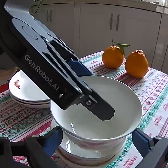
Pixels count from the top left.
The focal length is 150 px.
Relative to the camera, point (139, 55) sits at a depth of 0.45 m.
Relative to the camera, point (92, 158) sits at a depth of 0.16 m.
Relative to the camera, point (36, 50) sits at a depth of 0.09 m.
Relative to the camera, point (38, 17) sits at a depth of 1.74 m.
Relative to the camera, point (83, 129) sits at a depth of 0.18 m.
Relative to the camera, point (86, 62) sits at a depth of 0.58 m.
